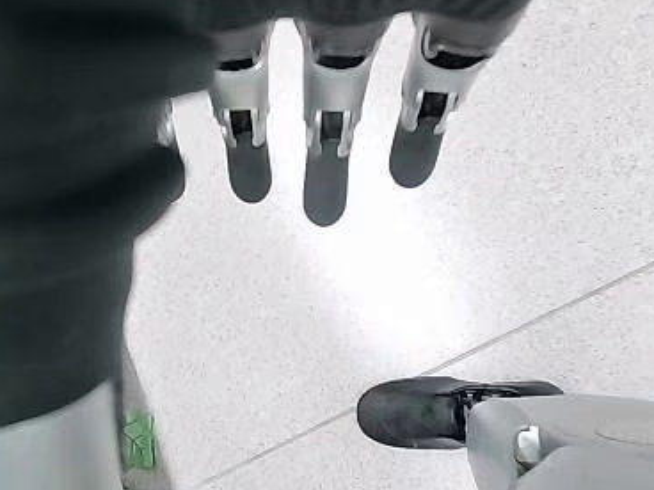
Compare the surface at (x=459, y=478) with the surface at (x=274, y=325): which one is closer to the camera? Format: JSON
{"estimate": "surface at (x=459, y=478)"}
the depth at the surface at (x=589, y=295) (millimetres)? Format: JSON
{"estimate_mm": 544}
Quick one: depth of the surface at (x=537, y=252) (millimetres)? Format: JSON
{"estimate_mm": 564}
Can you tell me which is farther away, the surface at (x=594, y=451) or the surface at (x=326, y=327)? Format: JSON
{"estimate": "surface at (x=326, y=327)"}
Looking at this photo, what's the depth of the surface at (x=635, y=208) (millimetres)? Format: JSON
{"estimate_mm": 553}
